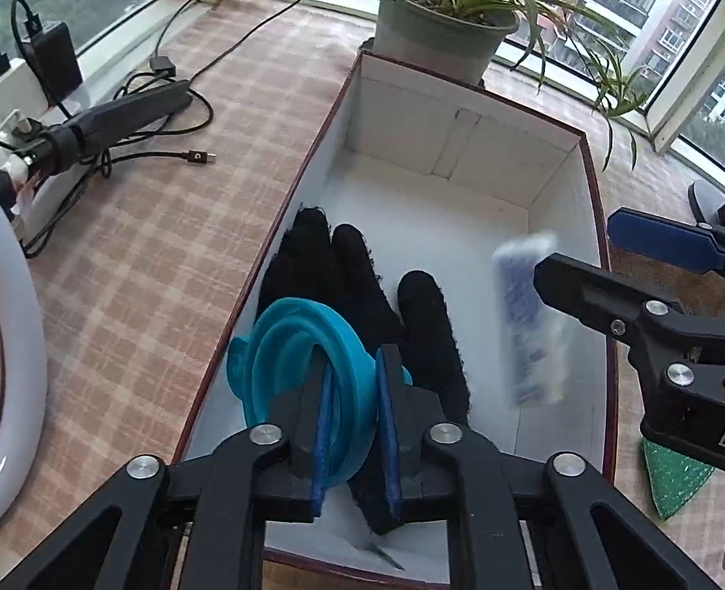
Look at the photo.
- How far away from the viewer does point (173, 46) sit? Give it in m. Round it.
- around 0.37 meters
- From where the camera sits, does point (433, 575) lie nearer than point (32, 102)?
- yes
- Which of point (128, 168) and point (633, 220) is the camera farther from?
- point (128, 168)
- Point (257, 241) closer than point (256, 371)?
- no
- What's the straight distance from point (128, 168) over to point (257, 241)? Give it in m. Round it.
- around 0.14 meters
